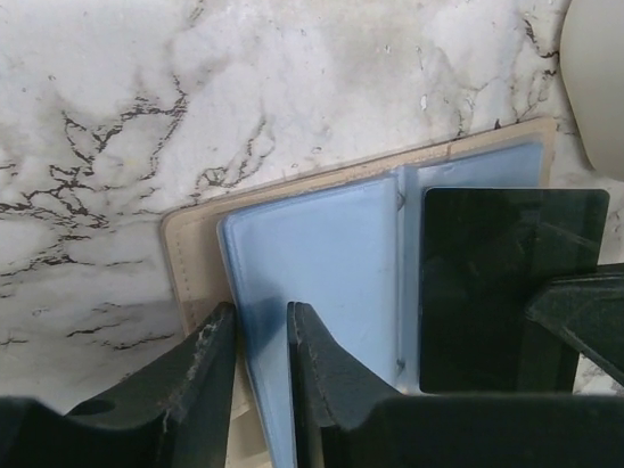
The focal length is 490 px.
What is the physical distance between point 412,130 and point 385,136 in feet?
0.038

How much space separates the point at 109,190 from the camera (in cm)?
12.5

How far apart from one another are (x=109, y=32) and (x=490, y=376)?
161mm

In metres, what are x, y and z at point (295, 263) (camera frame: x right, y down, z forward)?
(-0.005, 0.009, 0.156)

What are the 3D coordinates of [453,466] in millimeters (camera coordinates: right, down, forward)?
(9, 15, 32)

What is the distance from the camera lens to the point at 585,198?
6.06 inches

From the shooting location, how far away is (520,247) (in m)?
0.161

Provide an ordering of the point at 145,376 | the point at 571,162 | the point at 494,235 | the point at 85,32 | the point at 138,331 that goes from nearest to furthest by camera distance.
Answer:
1. the point at 145,376
2. the point at 85,32
3. the point at 138,331
4. the point at 494,235
5. the point at 571,162

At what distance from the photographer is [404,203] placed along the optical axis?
17.3 cm

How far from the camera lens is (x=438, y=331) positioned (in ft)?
0.580

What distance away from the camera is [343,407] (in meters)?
0.072

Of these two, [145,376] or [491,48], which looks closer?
[145,376]

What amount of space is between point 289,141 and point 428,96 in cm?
5.4

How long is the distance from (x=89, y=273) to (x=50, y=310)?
0.045ft

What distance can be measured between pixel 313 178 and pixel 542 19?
0.351 ft

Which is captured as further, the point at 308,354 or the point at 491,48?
the point at 491,48

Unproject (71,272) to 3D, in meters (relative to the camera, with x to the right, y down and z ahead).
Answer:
(-0.063, 0.010, 0.126)

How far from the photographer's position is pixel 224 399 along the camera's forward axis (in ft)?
0.431

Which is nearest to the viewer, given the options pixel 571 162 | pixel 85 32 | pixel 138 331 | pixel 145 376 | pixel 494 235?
pixel 145 376

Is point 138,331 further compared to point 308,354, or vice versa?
point 138,331

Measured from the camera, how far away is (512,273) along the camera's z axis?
16.4 cm

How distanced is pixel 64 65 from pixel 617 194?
249 mm

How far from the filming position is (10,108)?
0.356ft
